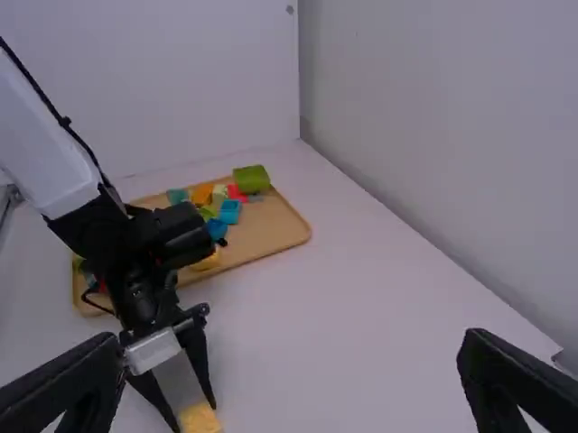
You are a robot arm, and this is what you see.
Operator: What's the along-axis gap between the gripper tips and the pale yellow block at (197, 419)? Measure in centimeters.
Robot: 16.5
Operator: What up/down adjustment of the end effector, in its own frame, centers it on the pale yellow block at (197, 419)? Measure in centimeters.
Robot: 26.8 down
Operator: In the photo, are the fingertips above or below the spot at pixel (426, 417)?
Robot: above
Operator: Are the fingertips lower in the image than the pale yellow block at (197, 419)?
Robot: no
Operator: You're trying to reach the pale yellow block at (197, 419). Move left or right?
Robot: left
